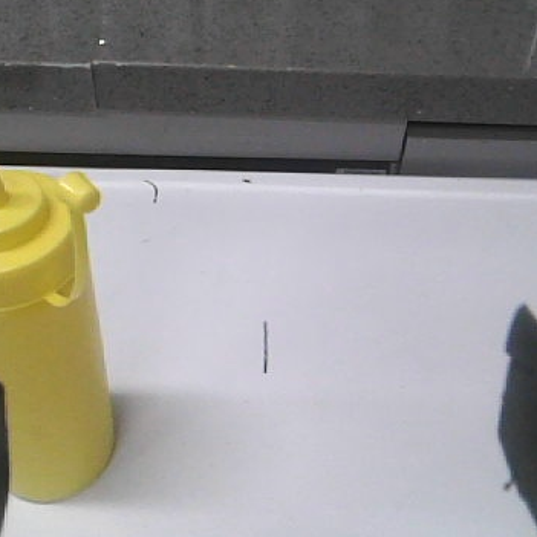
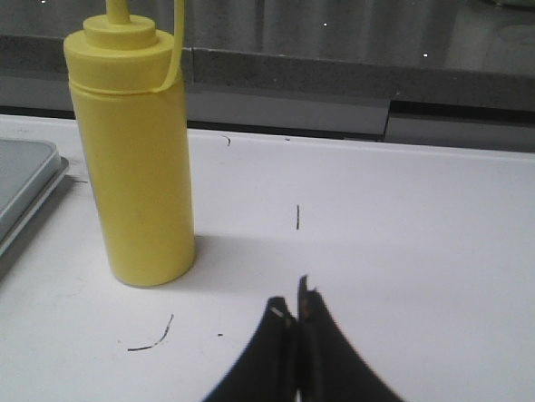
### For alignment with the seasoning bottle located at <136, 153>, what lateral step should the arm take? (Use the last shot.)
9.0 cm to the left

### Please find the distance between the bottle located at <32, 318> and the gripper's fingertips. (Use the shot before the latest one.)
approx. 18.6 cm

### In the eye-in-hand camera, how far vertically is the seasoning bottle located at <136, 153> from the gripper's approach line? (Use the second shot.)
1.0 cm up

